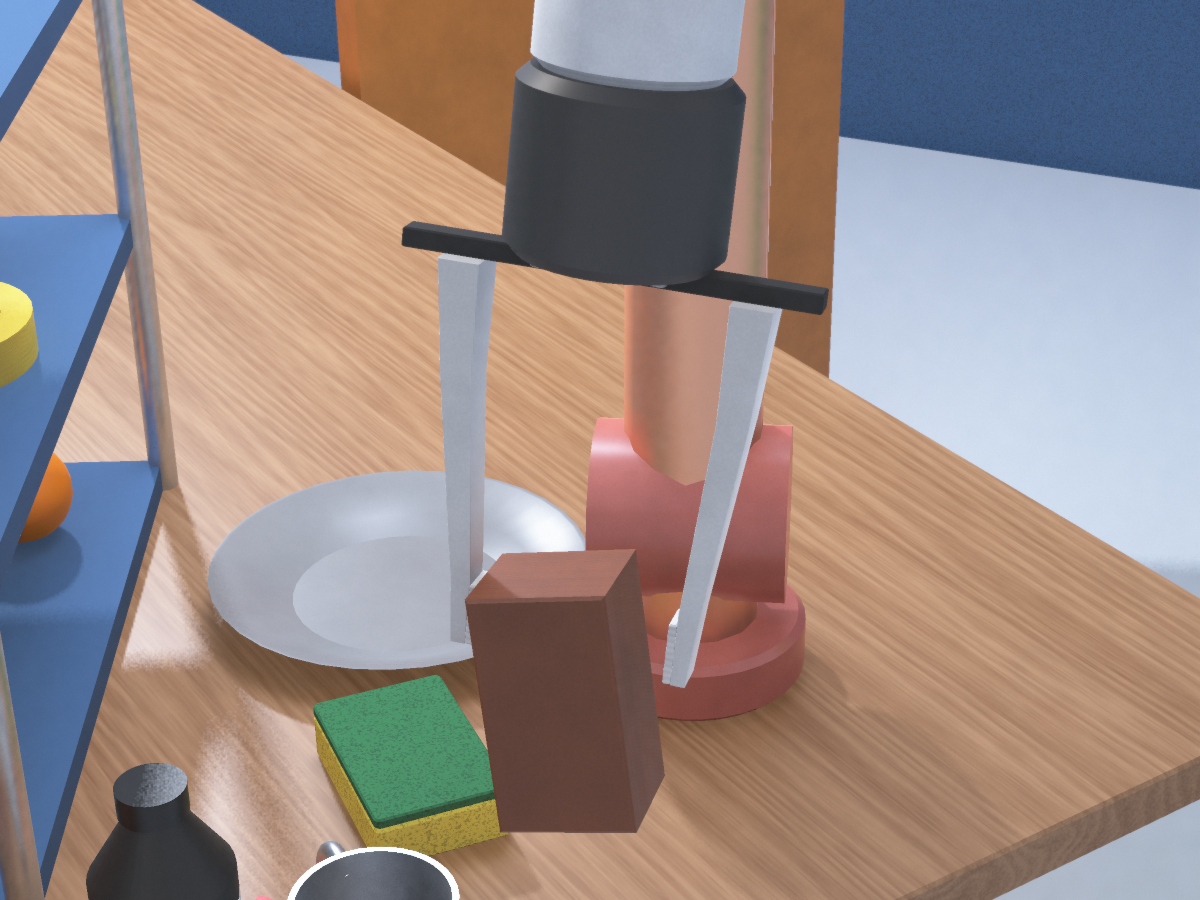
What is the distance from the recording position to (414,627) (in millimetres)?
1283

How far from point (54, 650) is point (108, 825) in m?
0.145

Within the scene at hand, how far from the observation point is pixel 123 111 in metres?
1.314

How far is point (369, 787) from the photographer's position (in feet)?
3.629

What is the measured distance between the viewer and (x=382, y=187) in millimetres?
1889

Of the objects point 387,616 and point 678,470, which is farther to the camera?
point 387,616

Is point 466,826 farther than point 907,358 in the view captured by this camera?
No

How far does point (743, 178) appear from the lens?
3.648 ft

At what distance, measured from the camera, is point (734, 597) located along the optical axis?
119.5cm

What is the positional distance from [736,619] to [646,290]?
194mm

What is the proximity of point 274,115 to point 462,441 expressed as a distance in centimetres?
145.0

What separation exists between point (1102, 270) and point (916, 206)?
0.369 meters

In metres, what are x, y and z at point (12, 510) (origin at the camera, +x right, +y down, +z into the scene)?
(-0.272, 0.028, 1.038)

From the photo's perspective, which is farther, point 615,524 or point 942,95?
point 942,95

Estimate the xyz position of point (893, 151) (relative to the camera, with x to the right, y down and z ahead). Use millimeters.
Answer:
(514, -523, 3927)

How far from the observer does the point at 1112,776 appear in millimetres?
1158

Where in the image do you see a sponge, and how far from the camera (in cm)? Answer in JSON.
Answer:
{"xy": [409, 767], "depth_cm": 112.0}

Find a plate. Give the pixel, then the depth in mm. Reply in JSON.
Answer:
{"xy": [367, 567], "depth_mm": 1341}

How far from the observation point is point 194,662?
126.1 cm
